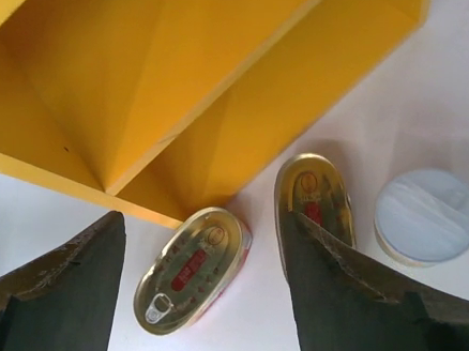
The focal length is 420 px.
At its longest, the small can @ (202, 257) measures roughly 14.6 cm.
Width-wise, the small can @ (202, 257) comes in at 7.6 cm.
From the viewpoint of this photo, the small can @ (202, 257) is 42.5 cm away.
